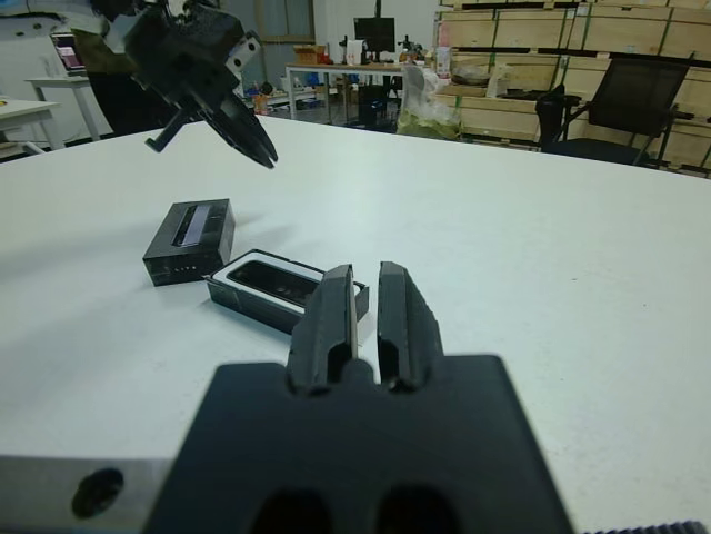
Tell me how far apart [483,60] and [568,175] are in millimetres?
2715

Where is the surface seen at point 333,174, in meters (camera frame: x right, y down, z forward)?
(-0.050, -0.166, 0.493)

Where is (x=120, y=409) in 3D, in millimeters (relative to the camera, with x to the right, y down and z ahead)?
(-126, 64, 168)

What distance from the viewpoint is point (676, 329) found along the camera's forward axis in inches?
8.71

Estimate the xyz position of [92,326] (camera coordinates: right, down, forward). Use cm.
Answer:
(-18.4, 2.7, 21.9)

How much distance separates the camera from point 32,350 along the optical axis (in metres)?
0.200

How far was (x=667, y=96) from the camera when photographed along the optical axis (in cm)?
178.6

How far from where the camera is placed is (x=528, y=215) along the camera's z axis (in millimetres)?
372

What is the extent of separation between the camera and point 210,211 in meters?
0.308

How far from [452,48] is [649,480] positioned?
129.37 inches

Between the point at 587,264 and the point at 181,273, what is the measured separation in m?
0.337

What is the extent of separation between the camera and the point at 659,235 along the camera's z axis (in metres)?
0.337

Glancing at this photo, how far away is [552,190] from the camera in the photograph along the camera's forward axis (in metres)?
0.436

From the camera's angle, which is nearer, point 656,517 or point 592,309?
point 656,517

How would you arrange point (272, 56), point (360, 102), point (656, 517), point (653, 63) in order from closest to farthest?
point (656, 517) < point (653, 63) < point (360, 102) < point (272, 56)

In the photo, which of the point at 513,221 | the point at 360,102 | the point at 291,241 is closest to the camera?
the point at 291,241

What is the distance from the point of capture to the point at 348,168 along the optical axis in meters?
0.515

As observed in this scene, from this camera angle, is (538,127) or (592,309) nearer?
(592,309)

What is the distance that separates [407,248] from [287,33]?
506.8 centimetres

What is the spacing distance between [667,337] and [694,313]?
0.048 metres

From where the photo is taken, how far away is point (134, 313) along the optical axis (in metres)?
0.230

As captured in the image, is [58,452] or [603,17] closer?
[58,452]

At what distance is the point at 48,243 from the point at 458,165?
53.1cm
